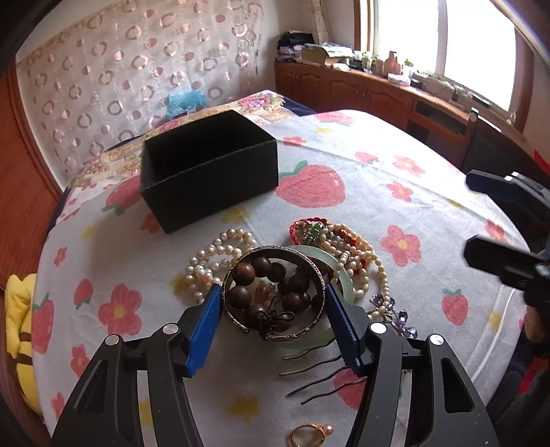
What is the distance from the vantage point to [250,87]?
173.0 cm

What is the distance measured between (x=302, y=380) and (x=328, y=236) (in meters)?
0.11

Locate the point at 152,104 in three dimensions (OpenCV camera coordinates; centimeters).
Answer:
(-109.4, -116.1, 140.2)

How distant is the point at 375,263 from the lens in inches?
6.07

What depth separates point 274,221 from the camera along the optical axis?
7.52 inches

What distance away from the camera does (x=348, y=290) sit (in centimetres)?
12.9

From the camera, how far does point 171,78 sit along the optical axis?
1.33 meters

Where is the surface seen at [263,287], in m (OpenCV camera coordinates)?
(-0.007, 0.035, 0.134)

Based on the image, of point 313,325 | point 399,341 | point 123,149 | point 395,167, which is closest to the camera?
point 399,341

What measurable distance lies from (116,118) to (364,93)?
2017 mm

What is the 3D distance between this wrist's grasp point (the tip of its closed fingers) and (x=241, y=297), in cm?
2.7

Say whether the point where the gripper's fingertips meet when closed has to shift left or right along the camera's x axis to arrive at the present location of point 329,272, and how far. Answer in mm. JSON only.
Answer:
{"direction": "right", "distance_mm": 37}

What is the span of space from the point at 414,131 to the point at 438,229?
1255mm

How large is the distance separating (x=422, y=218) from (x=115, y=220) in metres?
0.36

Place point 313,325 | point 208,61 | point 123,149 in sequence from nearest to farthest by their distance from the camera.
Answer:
point 313,325 → point 123,149 → point 208,61

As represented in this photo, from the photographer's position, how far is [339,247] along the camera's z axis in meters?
0.16

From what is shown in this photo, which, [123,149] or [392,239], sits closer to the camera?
[392,239]

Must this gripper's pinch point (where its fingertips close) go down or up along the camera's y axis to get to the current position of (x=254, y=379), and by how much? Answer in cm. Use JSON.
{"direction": "down", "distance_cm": 5.7}

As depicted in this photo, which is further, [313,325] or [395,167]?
[395,167]

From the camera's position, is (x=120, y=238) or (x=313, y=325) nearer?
(x=313, y=325)

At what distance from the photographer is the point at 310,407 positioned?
0.10m

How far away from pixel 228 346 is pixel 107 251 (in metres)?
0.17

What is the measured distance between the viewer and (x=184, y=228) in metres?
0.19

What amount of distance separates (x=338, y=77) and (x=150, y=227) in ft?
5.41

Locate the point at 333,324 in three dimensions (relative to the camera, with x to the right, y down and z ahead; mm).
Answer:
(29, 45, 96)

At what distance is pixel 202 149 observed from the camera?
0.26 metres

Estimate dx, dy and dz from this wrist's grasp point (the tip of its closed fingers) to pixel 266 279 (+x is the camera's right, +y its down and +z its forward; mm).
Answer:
(-5, -4, 9)
